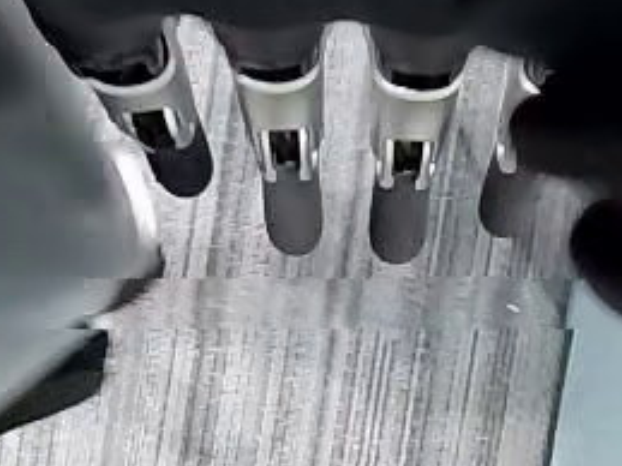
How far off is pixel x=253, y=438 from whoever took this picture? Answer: About 53.8 centimetres
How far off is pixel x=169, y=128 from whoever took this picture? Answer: About 14.8 centimetres
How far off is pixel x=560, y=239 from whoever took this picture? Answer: About 61.3 centimetres
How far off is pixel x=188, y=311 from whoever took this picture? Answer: About 53.8 centimetres
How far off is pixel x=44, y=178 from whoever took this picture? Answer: About 15.4 centimetres
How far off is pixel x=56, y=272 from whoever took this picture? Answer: About 16.5 centimetres
